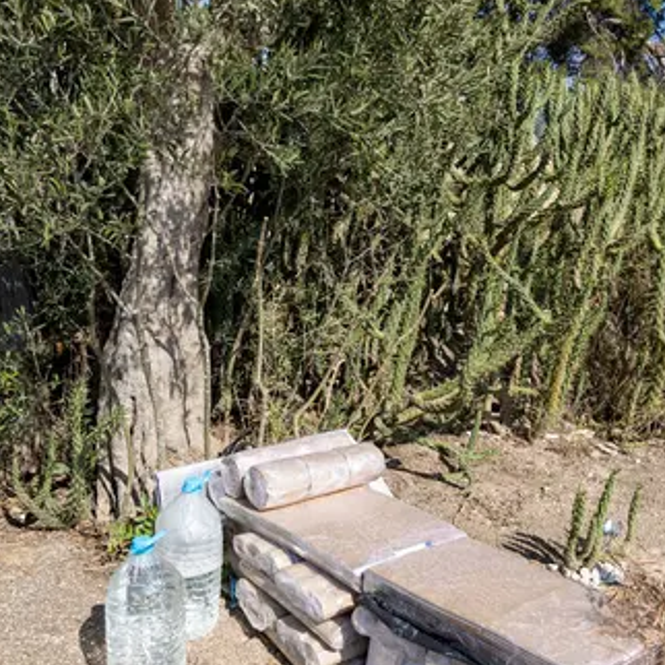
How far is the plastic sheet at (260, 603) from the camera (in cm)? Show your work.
Edge pixels: (235, 583), (278, 620)
Actual size ≈ 20.4 cm
Size in pixels = √((278 - 235)² + (620 - 583)²) = 57 px
Focal length ≈ 920 px
Distance from the camera = focal length × actual size / size in pixels = 920 × 20.4 / 57 = 329.3 cm
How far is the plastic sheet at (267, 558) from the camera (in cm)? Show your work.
Edge pixels: (233, 536), (289, 567)
Actual size ≈ 22.4 cm
Size in pixels = √((289 - 233)² + (567 - 536)²) = 64 px
Distance from the camera = focal length × actual size / size in pixels = 920 × 22.4 / 64 = 322.0 cm
